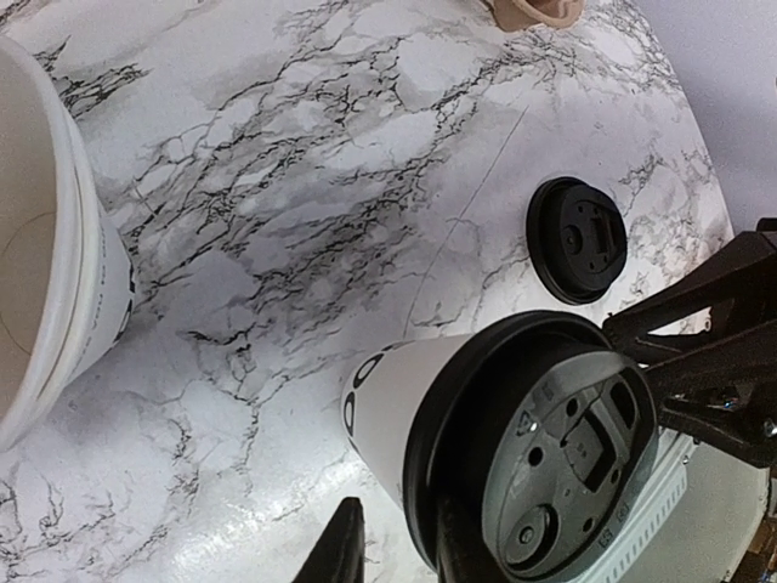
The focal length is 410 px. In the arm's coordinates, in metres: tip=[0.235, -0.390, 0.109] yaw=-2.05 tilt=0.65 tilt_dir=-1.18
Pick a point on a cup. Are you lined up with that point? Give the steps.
Cup: at (519, 419)
Going straight down, the gripper lands at: (399, 512)
Offset right in the picture ≈ 0.021 m
Offset up in the picture ≈ 0.025 m
Picture right, in the arm's axes = (cos(yaw), sin(yaw)) = (cos(-2.05), sin(-2.05)) = (-0.461, -0.887)
Picture up, in the arm's axes = (-sin(yaw), cos(yaw)) = (0.887, -0.461)
Move = offset right * picture right + offset up * picture up = 0.021 * (-0.461, -0.887) + 0.025 * (0.887, -0.461) = (0.012, -0.030) m
New position = tip + move = (0.235, -0.390) + (0.012, -0.030) = (0.247, -0.420) m
Distance to move = sqrt(0.012^2 + (-0.030)^2) = 0.032 m
Lined up (within 0.02 m)? 0.032 >= 0.02, so no
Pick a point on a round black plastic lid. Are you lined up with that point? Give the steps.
Round black plastic lid: at (576, 230)
Going straight down, the gripper lands at: (399, 512)
Offset right in the picture ≈ 0.170 m
Offset up in the picture ≈ 0.103 m
Picture right, in the arm's axes = (cos(yaw), sin(yaw)) = (cos(-2.05), sin(-2.05)) = (-0.461, -0.887)
Picture up, in the arm's axes = (-sin(yaw), cos(yaw)) = (0.887, -0.461)
Move = offset right * picture right + offset up * picture up = 0.170 * (-0.461, -0.887) + 0.103 * (0.887, -0.461) = (0.013, -0.198) m
New position = tip + move = (0.235, -0.390) + (0.013, -0.198) = (0.248, -0.588) m
Distance to move = sqrt(0.013^2 + (-0.198)^2) = 0.198 m
Lined up (within 0.02 m)? 0.198 >= 0.02, so no
